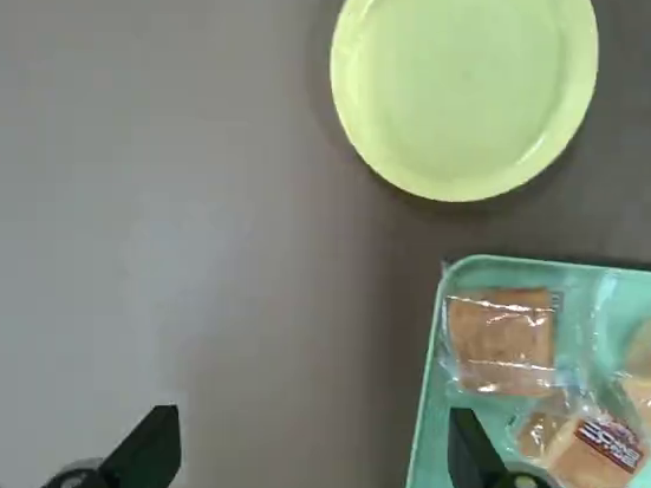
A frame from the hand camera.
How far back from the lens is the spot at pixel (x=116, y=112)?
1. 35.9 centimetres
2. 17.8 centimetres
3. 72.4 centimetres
1. 35.9 centimetres

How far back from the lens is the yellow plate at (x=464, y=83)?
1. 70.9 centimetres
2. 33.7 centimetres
2. 33.7 centimetres

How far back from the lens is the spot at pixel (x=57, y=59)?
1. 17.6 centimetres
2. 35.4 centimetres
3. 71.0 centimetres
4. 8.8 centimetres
2. 35.4 centimetres

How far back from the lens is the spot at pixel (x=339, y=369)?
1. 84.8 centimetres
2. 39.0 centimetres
2. 39.0 centimetres

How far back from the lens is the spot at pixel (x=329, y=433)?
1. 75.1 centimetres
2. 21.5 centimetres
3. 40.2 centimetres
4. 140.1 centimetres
3. 40.2 centimetres

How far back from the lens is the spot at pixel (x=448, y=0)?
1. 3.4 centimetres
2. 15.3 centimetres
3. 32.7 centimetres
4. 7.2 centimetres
3. 32.7 centimetres

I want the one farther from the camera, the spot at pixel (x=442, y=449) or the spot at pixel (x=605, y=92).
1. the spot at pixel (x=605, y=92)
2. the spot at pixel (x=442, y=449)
2. the spot at pixel (x=442, y=449)

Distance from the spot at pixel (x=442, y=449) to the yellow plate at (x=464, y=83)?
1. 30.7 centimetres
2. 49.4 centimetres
1. 30.7 centimetres

